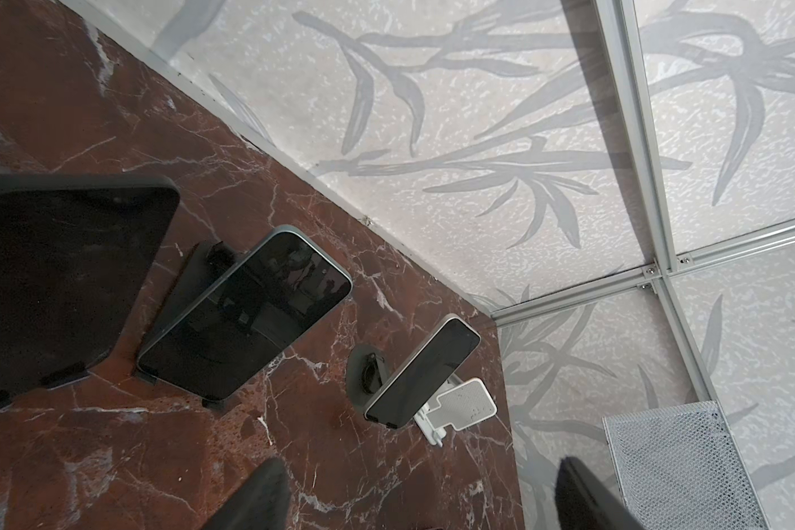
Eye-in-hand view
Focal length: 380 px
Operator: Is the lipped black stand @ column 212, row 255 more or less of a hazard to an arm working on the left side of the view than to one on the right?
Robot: more
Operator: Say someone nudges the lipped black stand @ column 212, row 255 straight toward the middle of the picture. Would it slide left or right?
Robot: right
